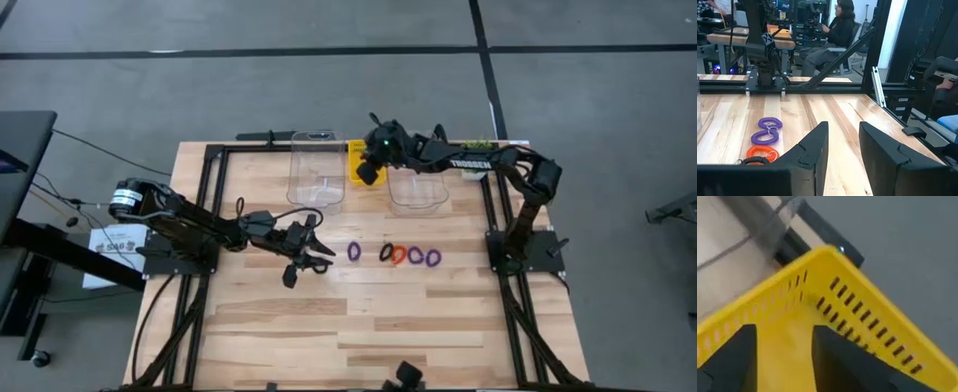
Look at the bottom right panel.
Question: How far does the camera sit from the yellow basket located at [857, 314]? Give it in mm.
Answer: 231

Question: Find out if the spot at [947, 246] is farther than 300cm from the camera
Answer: No.

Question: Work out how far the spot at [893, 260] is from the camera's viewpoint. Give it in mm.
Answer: 1388

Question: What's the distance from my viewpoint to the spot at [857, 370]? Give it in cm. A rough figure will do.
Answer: 8

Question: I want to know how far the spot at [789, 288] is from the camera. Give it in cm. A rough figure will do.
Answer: 22

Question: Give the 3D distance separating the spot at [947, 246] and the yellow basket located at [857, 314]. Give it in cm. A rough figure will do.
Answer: 136

